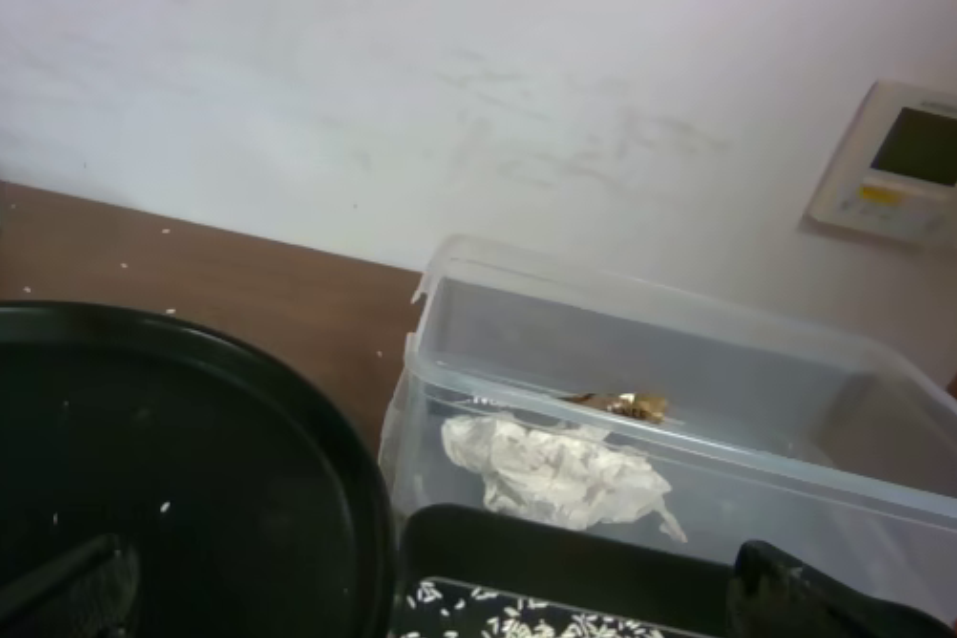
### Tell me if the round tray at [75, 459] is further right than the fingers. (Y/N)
N

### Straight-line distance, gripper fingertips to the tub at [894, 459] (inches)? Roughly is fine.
roughly 17 in

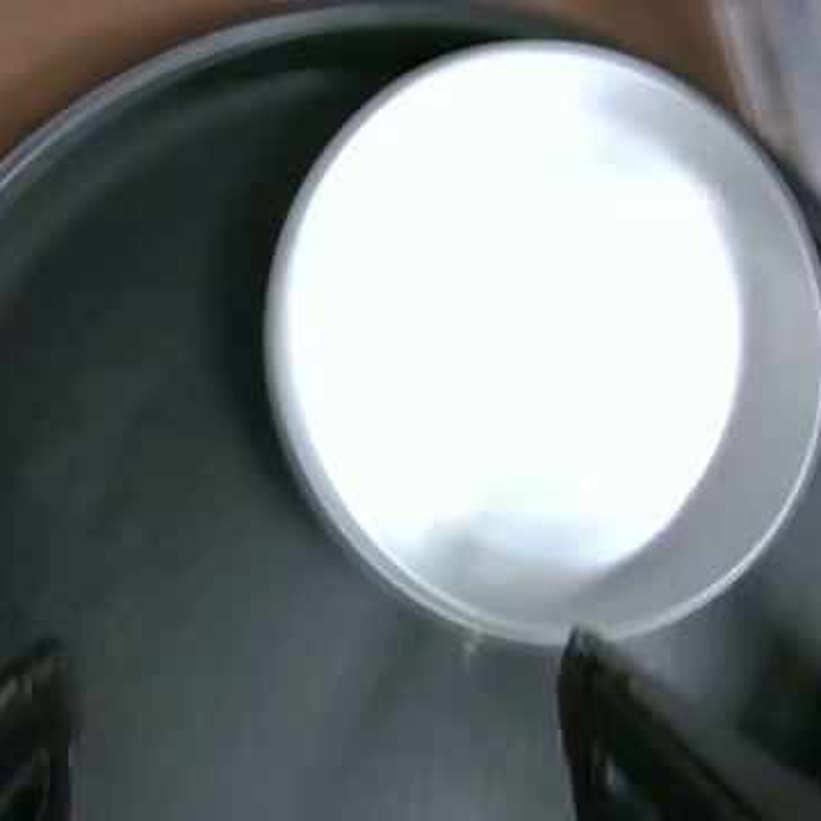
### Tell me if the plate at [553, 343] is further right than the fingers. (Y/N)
Y

